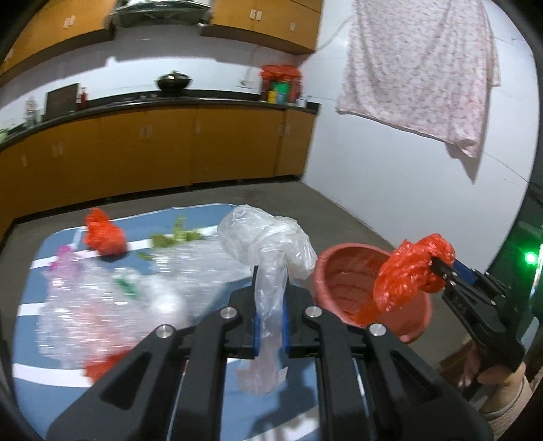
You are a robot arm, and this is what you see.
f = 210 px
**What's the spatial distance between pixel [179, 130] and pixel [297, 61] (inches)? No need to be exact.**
63 in.

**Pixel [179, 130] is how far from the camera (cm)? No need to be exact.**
133 cm.

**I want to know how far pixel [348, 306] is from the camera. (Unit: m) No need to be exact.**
0.54 m.

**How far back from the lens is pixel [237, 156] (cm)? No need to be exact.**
169 cm.

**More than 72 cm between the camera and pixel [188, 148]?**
Yes.

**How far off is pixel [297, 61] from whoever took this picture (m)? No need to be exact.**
1.84 m.

